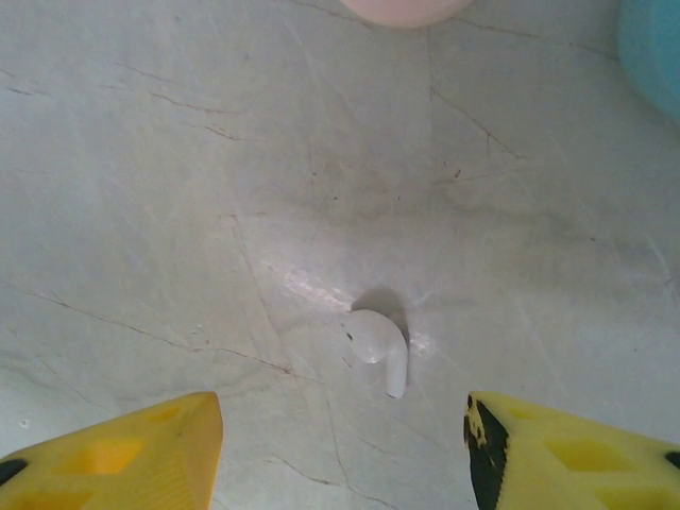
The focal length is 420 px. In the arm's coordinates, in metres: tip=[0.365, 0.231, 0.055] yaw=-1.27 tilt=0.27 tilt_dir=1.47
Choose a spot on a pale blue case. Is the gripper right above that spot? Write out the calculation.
Pale blue case: at (653, 48)
Where the gripper would land: (372, 323)
Error right in the image: about 0.050 m
Error up in the image: about 0.073 m
Image right, in the arm's axes = (cos(yaw), sin(yaw)) = (cos(-1.27), sin(-1.27)) = (0.296, -0.955)
Image up, in the arm's axes = (-sin(yaw), cos(yaw)) = (0.955, 0.296)
Move = error right * image right + error up * image up = 0.050 * (0.296, -0.955) + 0.073 * (0.955, 0.296) = (0.085, -0.026) m
Goal = tip + move = (0.365, 0.231) + (0.085, -0.026) = (0.450, 0.205) m
Distance to move = sqrt(0.085^2 + (-0.026)^2) = 0.089 m
Lined up (within 0.02 m)? 0.089 >= 0.02, so no
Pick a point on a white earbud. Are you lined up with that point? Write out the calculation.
White earbud: at (380, 342)
Where the gripper would land: (372, 323)
Error right in the image: about 0.002 m
Error up in the image: about -0.006 m
Image right, in the arm's axes = (cos(yaw), sin(yaw)) = (cos(-1.27), sin(-1.27)) = (0.296, -0.955)
Image up, in the arm's axes = (-sin(yaw), cos(yaw)) = (0.955, 0.296)
Move = error right * image right + error up * image up = 0.002 * (0.296, -0.955) + (-0.006) * (0.955, 0.296) = (-0.005, -0.004) m
Goal = tip + move = (0.365, 0.231) + (-0.005, -0.004) = (0.360, 0.227) m
Distance to move = sqrt((-0.005)^2 + (-0.004)^2) = 0.006 m
Lined up (within 0.02 m)? 0.006 < 0.02, so yes
